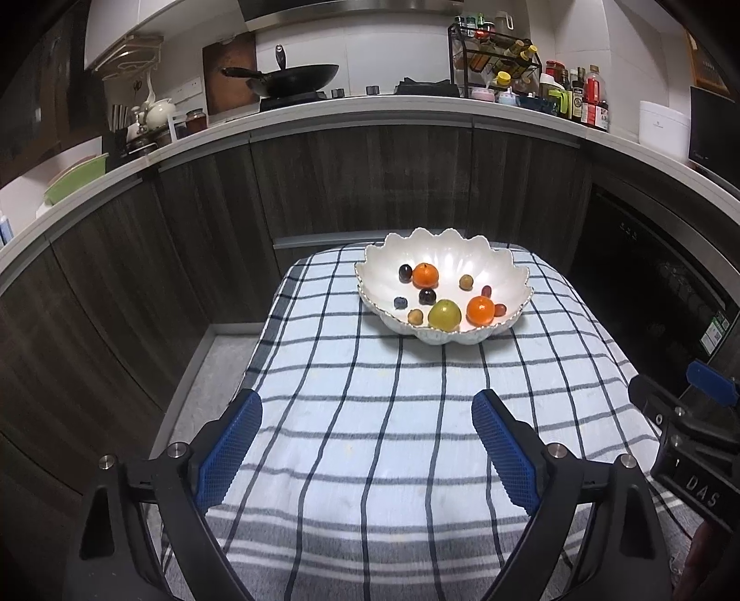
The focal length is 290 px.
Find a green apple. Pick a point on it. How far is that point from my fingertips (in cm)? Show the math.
Where the fingertips would meet: at (365, 389), depth ~ 13.1 cm
Green apple: at (444, 314), depth ~ 38.2 cm
Ahead = object depth - fingertip depth = 38.2 - 13.1 = 25.1 cm
Right of the fingertips ~ 10.7 cm
Down from the fingertips ~ -3.5 cm
Straight-line distance = sqrt(ahead**2 + right**2 + down**2) = sqrt(25.1**2 + 10.7**2 + (-3.5)**2) = 27.5 cm
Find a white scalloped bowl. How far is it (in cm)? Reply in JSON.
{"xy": [462, 259], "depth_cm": 51.9}
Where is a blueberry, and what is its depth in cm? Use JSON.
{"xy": [400, 303], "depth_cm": 44.8}
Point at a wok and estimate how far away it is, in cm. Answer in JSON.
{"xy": [296, 78], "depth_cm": 64.3}
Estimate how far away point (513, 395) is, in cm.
31.9
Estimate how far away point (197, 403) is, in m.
0.881
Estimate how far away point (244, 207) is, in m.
0.747
